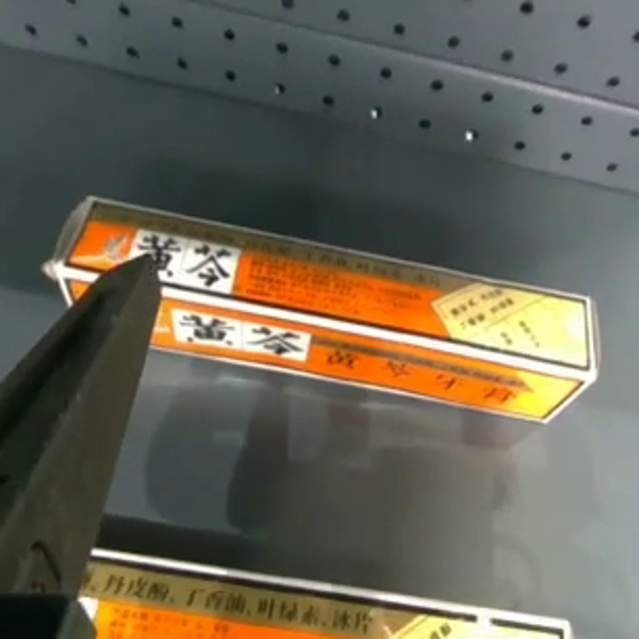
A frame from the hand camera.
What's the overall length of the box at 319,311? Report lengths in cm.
19.4 cm.

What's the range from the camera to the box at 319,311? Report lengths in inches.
It's roughly 9.3 in from the lens.

